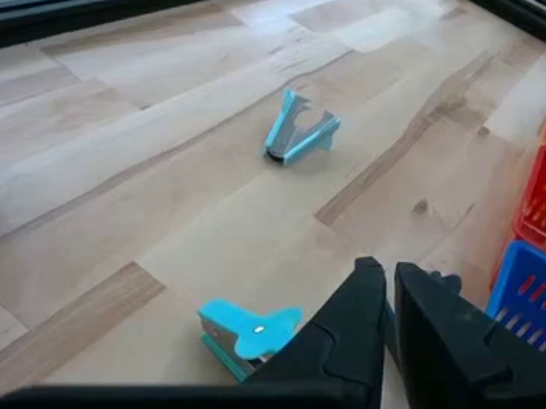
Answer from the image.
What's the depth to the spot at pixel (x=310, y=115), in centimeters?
Approx. 38.8 centimeters

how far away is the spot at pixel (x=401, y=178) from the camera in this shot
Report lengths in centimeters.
Approx. 35.7 centimeters

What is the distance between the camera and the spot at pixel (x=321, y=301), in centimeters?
Approx. 27.6 centimeters

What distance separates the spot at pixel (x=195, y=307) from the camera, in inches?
Approx. 10.3 inches

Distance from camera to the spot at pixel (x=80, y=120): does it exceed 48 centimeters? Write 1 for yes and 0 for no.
0

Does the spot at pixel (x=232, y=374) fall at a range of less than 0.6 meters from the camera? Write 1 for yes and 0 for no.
1

